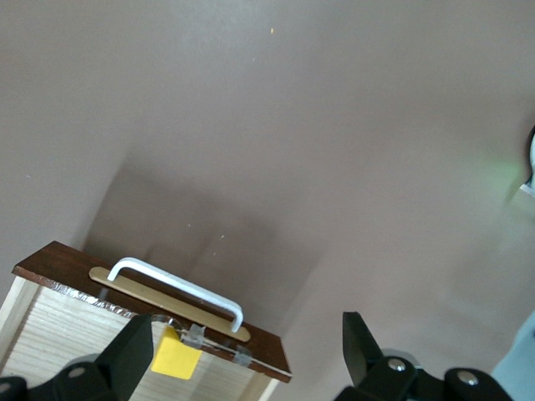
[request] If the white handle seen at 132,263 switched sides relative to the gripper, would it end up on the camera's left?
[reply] No.
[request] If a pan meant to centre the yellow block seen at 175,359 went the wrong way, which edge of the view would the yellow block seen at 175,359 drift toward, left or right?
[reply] Left.
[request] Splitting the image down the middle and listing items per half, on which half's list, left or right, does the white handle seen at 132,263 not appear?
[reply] Right.
